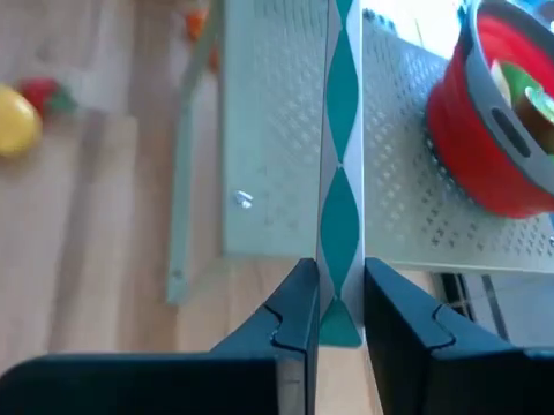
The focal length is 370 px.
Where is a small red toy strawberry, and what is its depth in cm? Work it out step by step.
Pixel: (45, 92)
Edges: (34, 107), (61, 83)
Apparent span = sqrt((61 - 34)^2 + (107 - 83)^2) = 36 px
True span ≈ 2.8 cm
Depth = focal length * true span / apparent span = 370 * 2.8 / 36 = 28.8 cm
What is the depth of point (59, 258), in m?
0.277
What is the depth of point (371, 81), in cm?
29.6
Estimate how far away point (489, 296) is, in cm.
184.2
